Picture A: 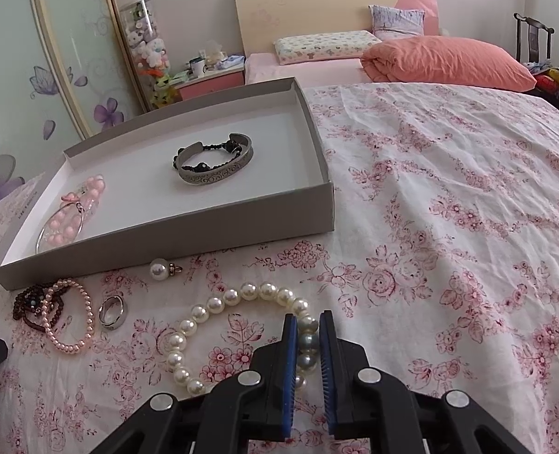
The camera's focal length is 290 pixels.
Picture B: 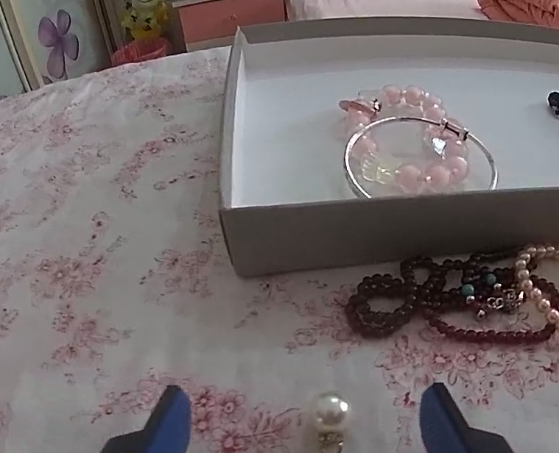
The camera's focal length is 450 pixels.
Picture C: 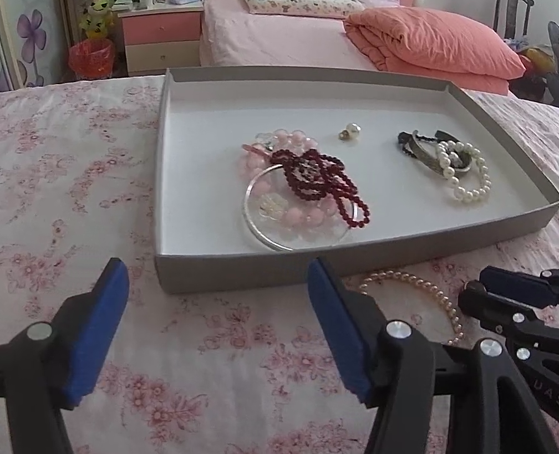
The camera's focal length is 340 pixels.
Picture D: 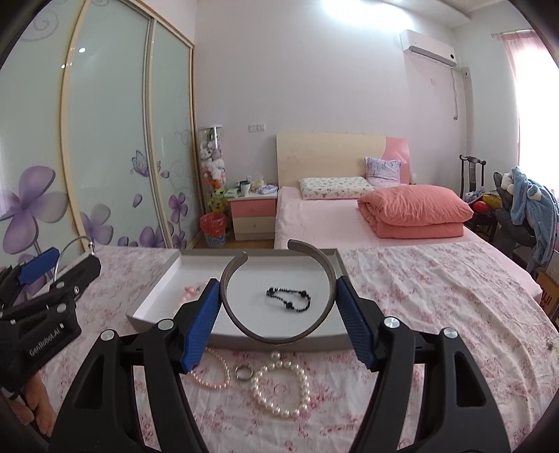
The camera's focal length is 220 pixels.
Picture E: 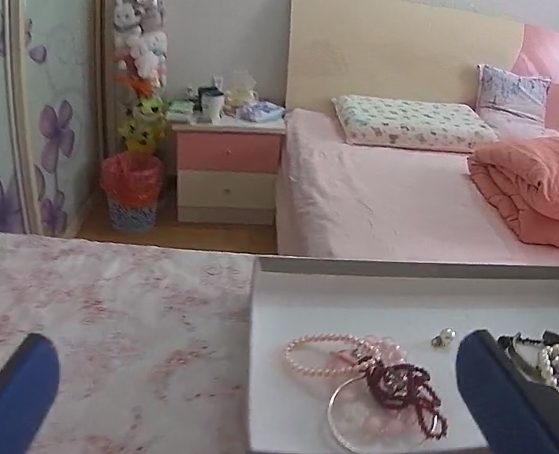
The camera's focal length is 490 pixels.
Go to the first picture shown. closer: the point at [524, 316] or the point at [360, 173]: the point at [524, 316]
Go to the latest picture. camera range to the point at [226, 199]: 2.076 meters
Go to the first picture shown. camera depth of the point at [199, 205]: 0.202 meters
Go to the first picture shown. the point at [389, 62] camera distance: 0.917 meters
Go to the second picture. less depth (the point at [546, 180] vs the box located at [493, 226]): the box located at [493, 226]
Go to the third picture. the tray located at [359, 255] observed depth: 0.176 meters
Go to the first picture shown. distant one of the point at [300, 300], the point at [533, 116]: the point at [533, 116]
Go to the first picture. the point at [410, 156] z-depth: 0.205 meters
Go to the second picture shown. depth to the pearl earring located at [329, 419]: 0.122 meters
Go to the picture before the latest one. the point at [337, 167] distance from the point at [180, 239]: 1.689 meters
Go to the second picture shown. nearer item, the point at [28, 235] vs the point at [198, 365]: the point at [198, 365]
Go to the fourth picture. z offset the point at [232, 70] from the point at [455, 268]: 1.484 meters
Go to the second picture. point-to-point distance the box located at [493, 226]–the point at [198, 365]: 0.121 meters
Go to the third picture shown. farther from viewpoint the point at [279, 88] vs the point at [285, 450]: the point at [279, 88]
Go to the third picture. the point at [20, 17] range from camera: 0.974 meters
